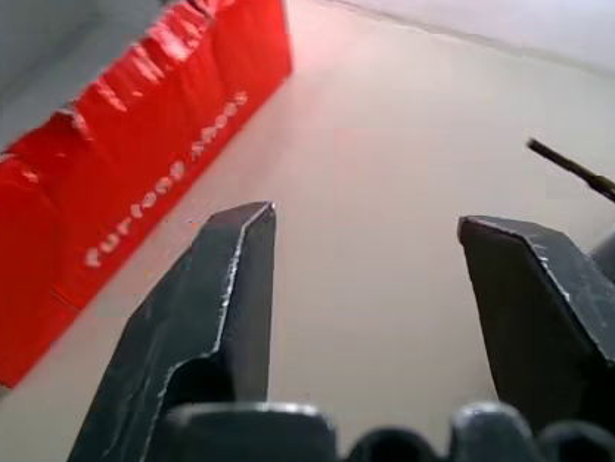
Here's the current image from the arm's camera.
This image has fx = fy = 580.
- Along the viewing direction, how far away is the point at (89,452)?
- I'd estimate 6.3 centimeters.
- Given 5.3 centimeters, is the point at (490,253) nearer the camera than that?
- no
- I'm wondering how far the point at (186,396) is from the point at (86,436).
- ~1.1 centimeters
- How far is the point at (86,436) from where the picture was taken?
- About 6.3 centimeters from the camera.
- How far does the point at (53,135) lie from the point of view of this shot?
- Approximately 17.5 centimeters.
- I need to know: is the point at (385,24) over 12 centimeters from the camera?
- yes
